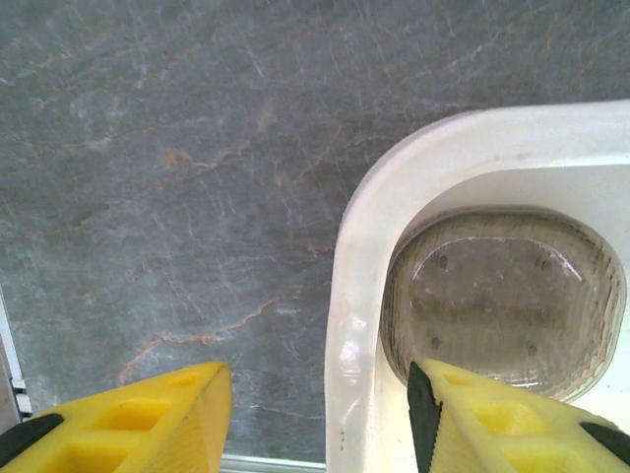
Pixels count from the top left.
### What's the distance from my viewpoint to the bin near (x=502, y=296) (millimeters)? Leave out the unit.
267

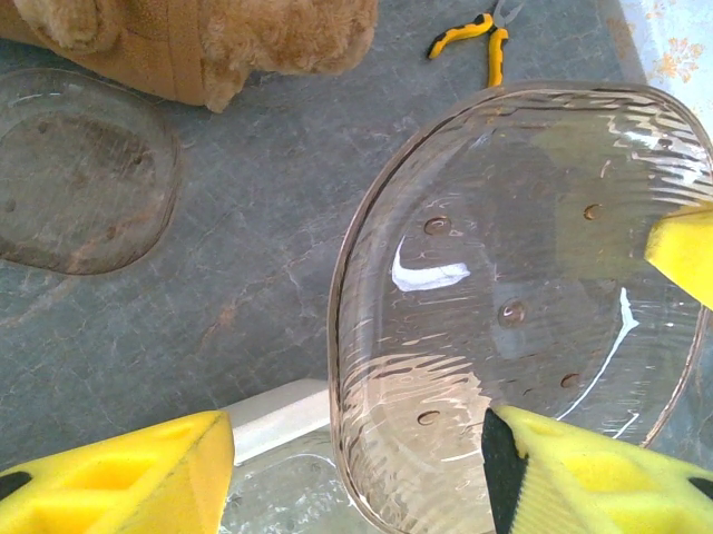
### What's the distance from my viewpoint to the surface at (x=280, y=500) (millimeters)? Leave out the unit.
333

